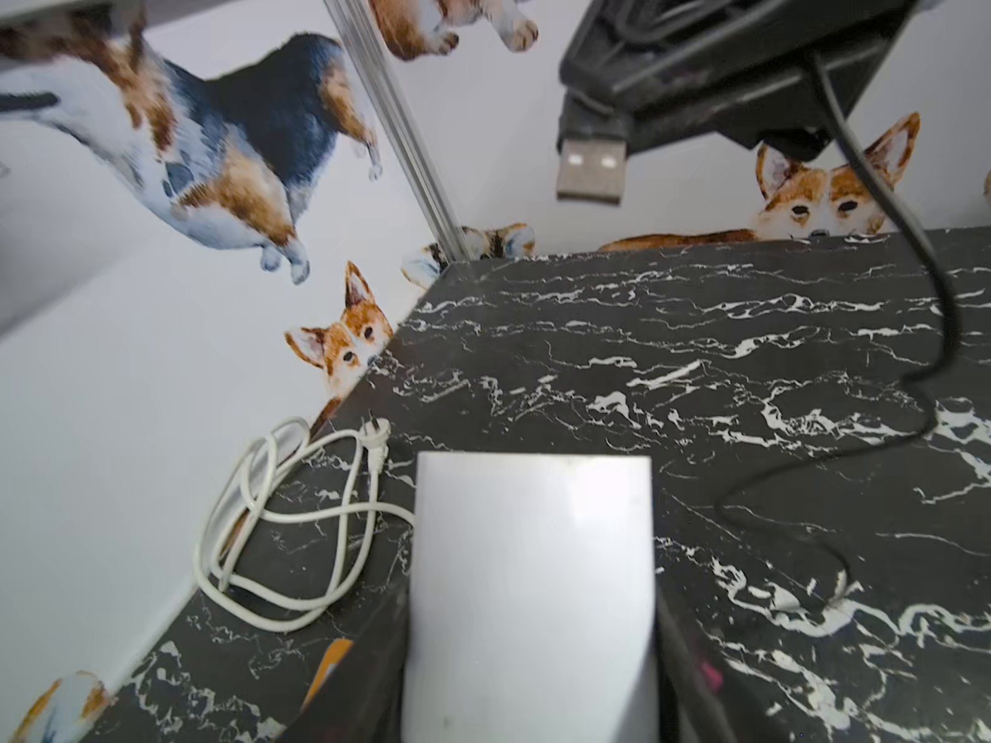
Q1. What is the distance that the fingertips are from the white rectangular plastic charger block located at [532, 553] in mm? A rough figure will do.
A1. ~32mm

